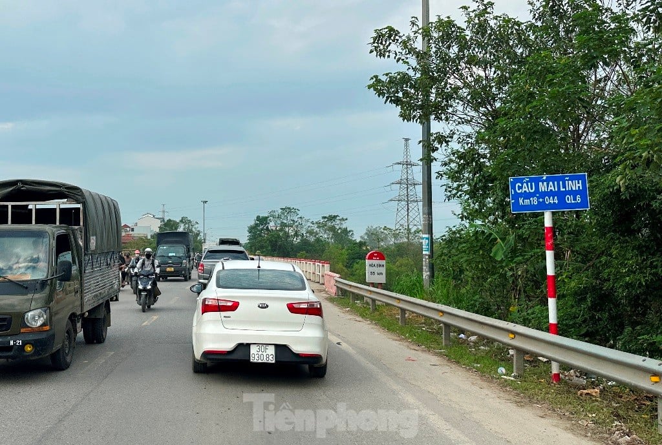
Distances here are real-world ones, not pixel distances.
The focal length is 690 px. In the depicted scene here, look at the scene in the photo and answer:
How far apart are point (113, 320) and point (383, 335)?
254 inches

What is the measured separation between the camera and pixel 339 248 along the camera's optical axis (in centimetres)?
5472

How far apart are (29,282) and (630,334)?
27.3 ft

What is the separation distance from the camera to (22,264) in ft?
29.3

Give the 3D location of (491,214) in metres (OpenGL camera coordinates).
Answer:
(3.45, 0.17, -14.74)

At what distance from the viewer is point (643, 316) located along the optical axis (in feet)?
33.7

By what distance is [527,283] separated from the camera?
13.2m

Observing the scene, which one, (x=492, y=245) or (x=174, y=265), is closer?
(x=492, y=245)

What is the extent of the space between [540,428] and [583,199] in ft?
10.7

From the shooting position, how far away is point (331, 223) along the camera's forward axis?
7894cm

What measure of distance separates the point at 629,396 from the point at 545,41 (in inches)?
383

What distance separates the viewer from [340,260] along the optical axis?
4800 centimetres

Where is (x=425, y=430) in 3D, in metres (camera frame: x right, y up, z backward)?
(0.90, -1.99, -6.55)

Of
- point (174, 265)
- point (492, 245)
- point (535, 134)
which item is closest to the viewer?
point (535, 134)

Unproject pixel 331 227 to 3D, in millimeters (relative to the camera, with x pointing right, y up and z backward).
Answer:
(112, -597, -79125)

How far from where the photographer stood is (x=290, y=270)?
9570mm

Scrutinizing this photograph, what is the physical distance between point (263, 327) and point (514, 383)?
129 inches

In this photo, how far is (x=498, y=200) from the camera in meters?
13.2

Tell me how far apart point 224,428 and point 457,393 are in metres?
3.19

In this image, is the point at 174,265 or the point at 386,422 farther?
the point at 174,265

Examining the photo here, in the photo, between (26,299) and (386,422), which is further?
(26,299)

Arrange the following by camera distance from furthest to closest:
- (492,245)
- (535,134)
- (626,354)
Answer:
(492,245) > (535,134) > (626,354)

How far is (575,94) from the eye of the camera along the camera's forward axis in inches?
448
